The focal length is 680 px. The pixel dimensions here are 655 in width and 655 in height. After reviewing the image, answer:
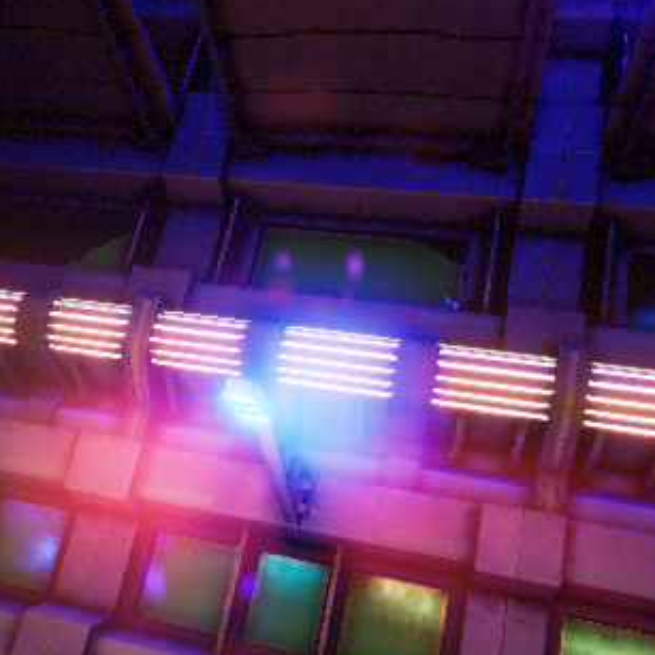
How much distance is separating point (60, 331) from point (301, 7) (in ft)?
16.1

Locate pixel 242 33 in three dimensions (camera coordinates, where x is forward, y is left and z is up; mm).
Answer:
(8822, 1100, 3575)

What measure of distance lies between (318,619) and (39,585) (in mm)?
3765

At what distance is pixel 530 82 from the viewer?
28.7 ft

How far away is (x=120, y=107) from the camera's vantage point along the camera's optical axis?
10288mm

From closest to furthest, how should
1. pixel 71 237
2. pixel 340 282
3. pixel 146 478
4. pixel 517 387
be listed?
pixel 517 387 < pixel 146 478 < pixel 340 282 < pixel 71 237

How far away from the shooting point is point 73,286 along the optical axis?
9577 mm

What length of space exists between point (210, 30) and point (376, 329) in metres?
4.08

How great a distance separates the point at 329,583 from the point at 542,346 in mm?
3776

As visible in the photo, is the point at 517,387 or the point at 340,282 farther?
the point at 340,282

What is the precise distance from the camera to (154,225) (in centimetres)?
1042

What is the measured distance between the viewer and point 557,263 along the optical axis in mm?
9335

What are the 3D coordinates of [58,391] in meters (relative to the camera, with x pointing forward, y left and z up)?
(9.29, 3.81, -0.93)

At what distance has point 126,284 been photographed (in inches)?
373

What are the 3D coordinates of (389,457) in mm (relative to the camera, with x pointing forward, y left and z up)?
(8258, -724, -1616)

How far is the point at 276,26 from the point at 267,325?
360 cm

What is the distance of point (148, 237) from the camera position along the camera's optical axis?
34.0 feet

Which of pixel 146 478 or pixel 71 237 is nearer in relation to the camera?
pixel 146 478

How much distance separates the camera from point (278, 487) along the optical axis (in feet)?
23.0

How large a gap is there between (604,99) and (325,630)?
27.1 feet

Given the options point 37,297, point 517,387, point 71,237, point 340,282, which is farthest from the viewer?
point 71,237

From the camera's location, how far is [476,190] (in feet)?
31.1

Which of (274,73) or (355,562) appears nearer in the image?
(355,562)
